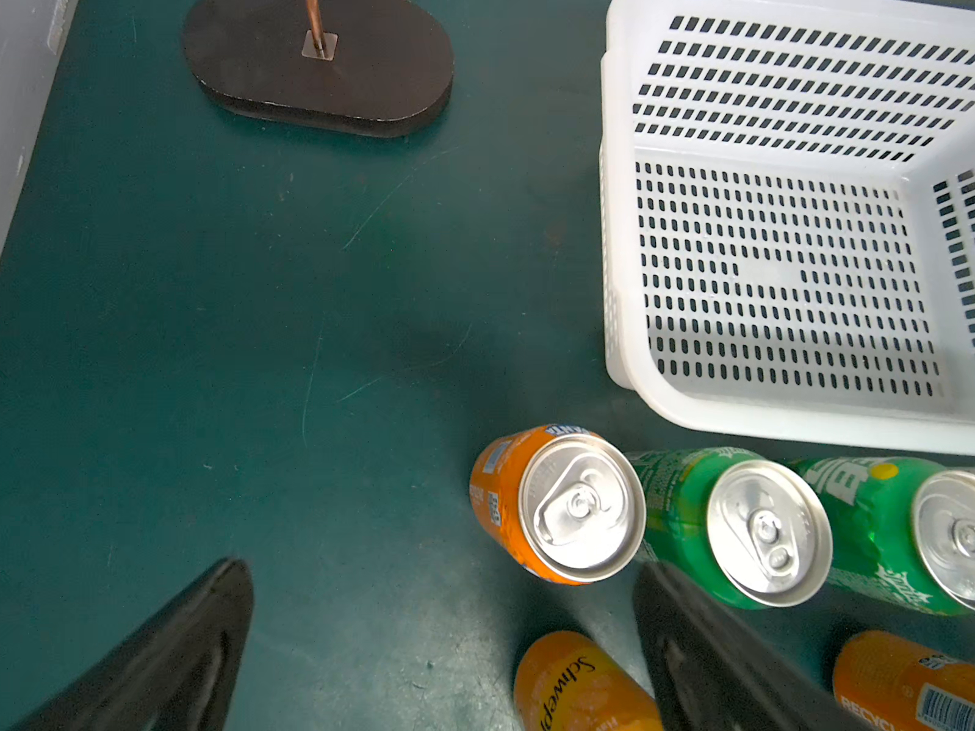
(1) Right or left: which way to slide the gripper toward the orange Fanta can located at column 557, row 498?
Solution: Right
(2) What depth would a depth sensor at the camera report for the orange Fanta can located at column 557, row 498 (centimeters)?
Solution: 16.8 cm
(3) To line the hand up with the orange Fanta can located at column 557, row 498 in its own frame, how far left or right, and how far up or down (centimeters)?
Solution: Right 4.7 cm and down 3.7 cm
